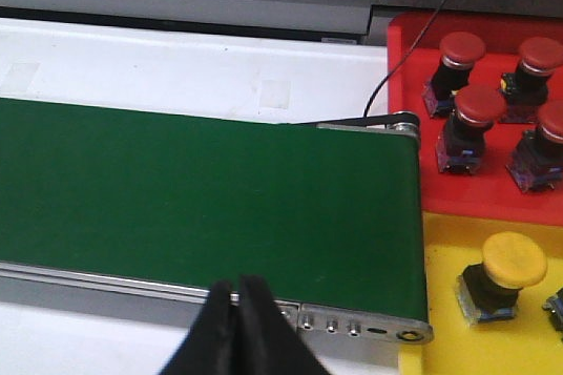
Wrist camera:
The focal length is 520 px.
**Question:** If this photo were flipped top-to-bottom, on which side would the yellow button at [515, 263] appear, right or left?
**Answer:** Right.

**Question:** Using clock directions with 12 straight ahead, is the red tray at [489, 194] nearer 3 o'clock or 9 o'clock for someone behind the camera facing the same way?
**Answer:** 3 o'clock.

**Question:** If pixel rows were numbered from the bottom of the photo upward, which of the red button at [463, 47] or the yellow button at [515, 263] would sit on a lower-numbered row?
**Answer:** The yellow button.

